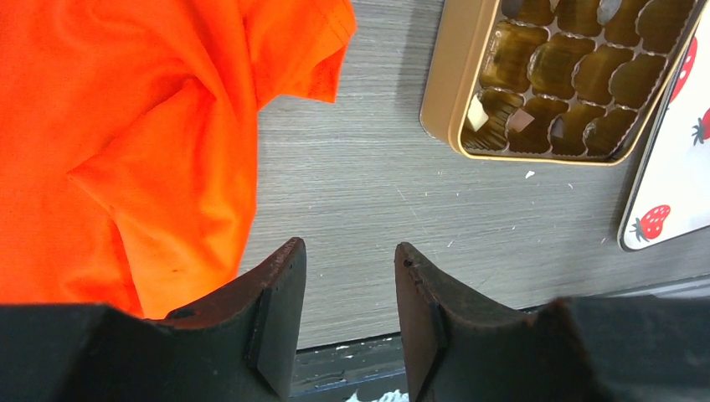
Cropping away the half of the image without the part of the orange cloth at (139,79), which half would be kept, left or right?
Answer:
left
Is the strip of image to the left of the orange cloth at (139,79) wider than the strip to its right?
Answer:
no
